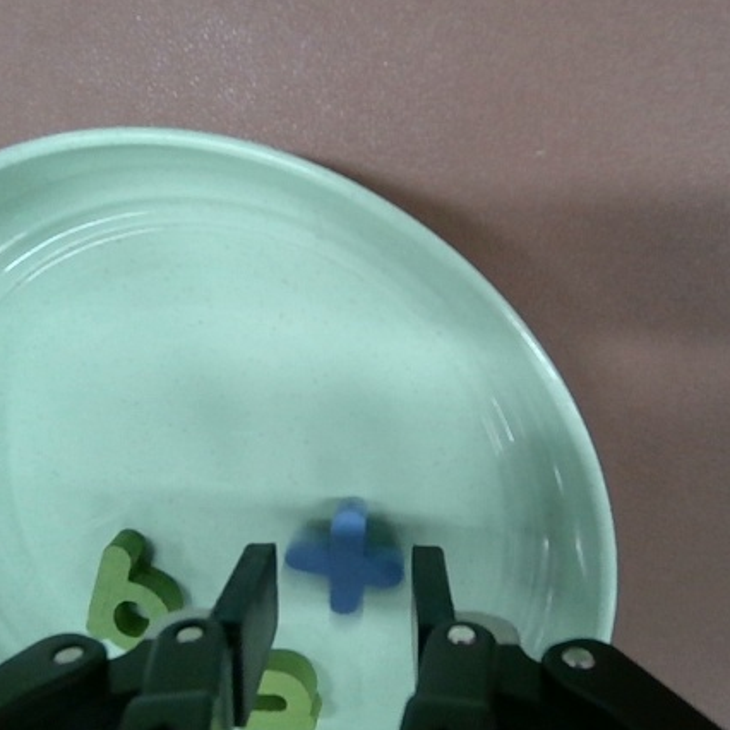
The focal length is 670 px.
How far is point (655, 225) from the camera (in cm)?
14.5
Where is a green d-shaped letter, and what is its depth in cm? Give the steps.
Pixel: (134, 593)
Endpoints: (88, 620), (153, 567)
Span in the image = √((153 - 88)² + (620 - 567)²) = 84 px
True span ≈ 2.3 cm
Depth = focal length · true span / span in the image = 670 · 2.3 / 84 = 18.3 cm
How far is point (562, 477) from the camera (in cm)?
14.1
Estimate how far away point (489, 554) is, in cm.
16.5
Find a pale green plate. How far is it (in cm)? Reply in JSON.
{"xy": [177, 336], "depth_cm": 16.4}
